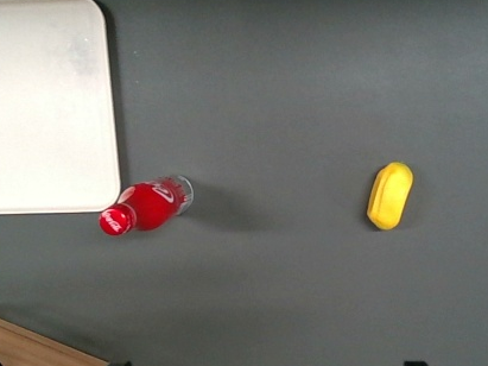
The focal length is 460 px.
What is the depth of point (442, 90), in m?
0.567
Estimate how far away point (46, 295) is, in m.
0.628
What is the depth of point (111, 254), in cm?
61.5
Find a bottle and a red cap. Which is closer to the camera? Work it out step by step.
Bottle: at (150, 203), depth ≈ 47.2 cm
Red cap: at (118, 219), depth ≈ 42.1 cm
Compare the depths: 42.1 < 47.2
Closer: red cap
